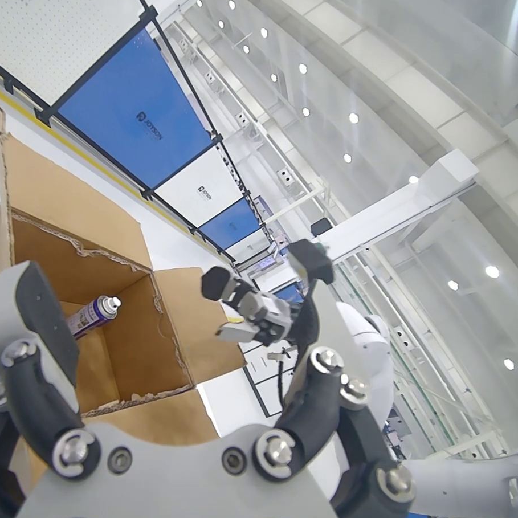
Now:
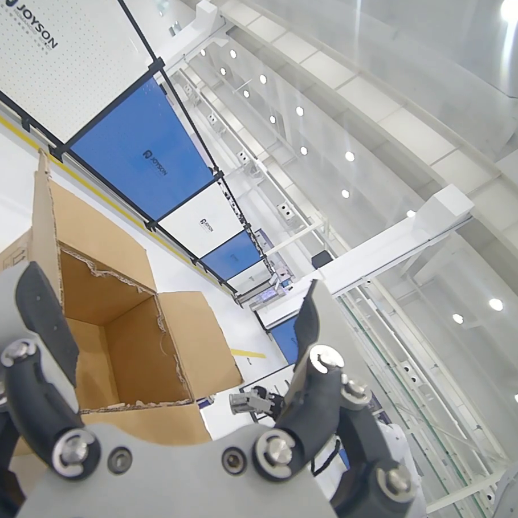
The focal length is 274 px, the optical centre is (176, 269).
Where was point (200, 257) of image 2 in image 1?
[198, 226]
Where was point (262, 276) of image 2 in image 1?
[261, 244]
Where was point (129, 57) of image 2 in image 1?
[118, 6]
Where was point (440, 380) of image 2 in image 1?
[433, 346]
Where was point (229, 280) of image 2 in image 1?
[228, 249]
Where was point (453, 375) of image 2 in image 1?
[446, 341]
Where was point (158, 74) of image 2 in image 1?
[151, 26]
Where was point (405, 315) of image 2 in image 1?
[401, 281]
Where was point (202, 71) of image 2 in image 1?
[199, 24]
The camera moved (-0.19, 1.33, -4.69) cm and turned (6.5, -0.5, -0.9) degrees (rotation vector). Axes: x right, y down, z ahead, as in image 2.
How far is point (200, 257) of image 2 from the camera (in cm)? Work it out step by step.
Same point in image 1: (198, 226)
Lens distortion: small
Corrected for the turn = (198, 226) rotated by (-6.5, 0.5, 0.9) degrees = (201, 258)
Shift in x = 201 - 200 = 1 px, too small to triangulate
Estimated depth ≈ 464.9 cm
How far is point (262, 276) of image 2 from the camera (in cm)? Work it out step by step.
Same point in image 1: (261, 244)
Lens distortion: small
Corrected for the turn = (261, 244) rotated by (-6.5, 0.5, 0.9) degrees = (263, 276)
Shift in x = 263 - 262 = 1 px, too small to triangulate
Estimated depth ≈ 588.6 cm
